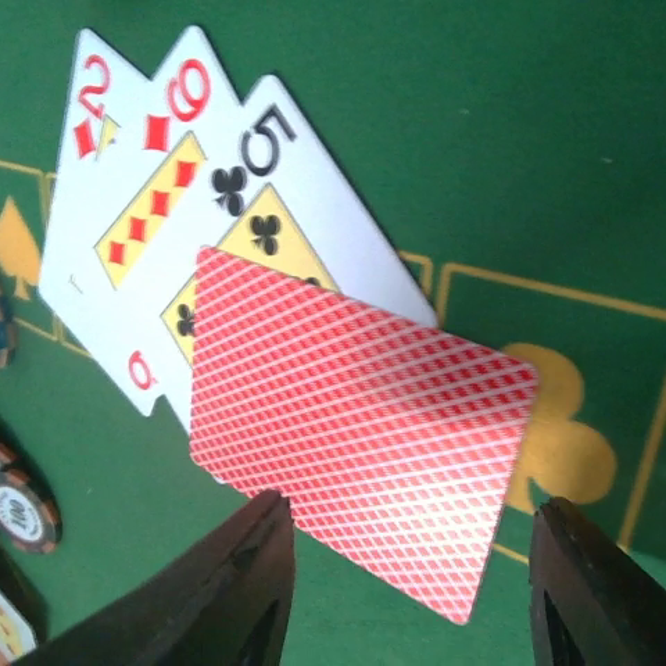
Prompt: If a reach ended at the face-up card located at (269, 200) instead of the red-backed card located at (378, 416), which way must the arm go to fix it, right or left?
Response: right

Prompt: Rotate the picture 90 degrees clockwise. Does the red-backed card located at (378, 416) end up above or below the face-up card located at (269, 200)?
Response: below

